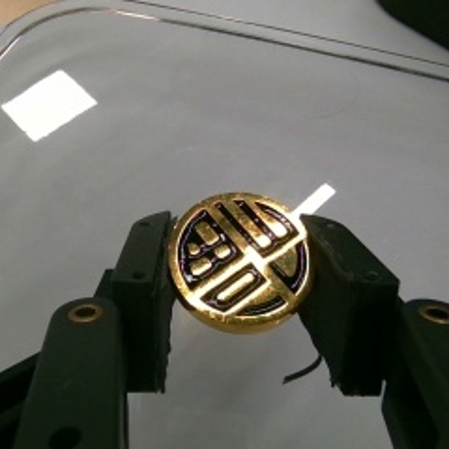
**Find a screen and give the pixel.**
no screen visible

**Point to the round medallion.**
<240, 262>

